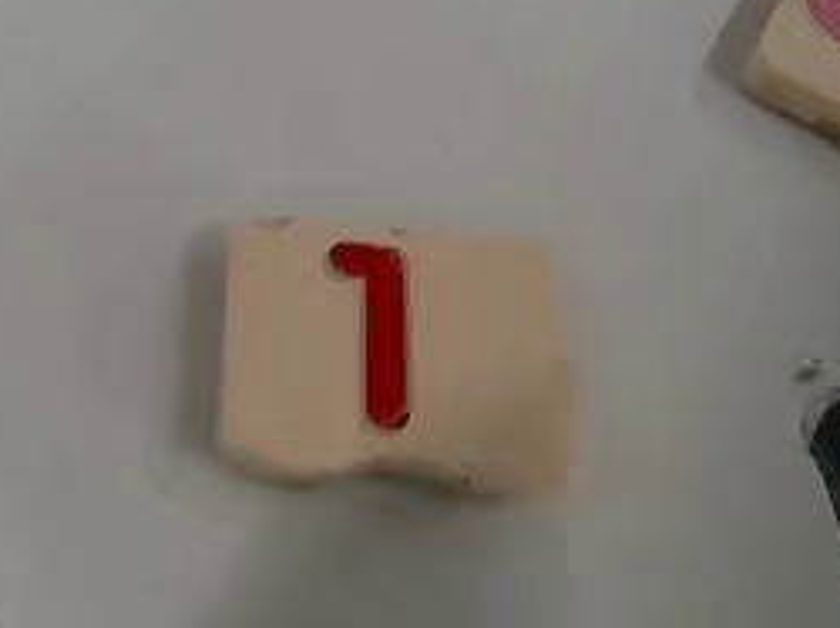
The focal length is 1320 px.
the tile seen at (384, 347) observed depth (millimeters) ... 135
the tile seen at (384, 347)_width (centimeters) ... 3.6
